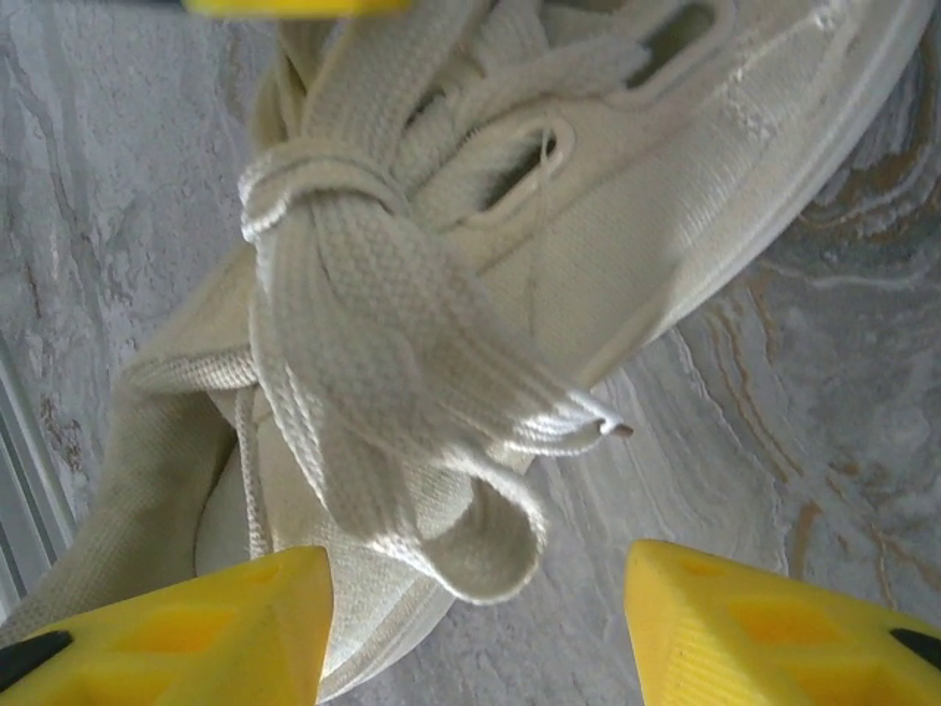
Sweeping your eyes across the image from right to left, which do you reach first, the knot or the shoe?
the shoe

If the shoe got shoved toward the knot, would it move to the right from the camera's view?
no

